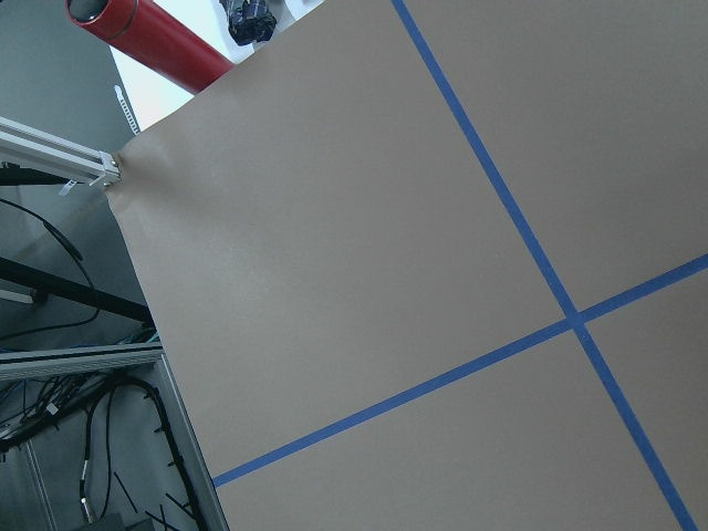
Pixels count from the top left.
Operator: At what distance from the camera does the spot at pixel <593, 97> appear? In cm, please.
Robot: 43.6cm
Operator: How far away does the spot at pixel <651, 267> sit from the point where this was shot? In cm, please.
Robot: 41.1cm
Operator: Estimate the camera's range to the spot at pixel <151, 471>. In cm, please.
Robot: 142.4cm
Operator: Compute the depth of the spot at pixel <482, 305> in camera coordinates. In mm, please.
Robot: 454mm
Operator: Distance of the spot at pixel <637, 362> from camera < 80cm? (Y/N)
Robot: Y
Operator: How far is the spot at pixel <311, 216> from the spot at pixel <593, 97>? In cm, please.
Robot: 27.5cm
